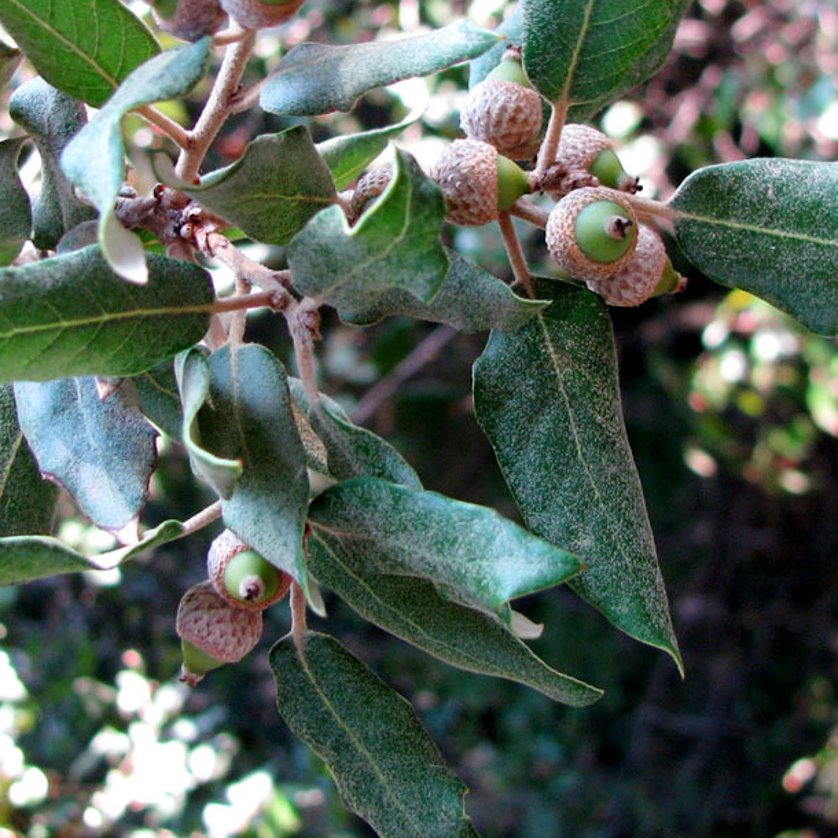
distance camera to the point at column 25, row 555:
0.21 meters
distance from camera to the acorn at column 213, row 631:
0.25 meters
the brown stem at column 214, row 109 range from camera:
0.24 meters
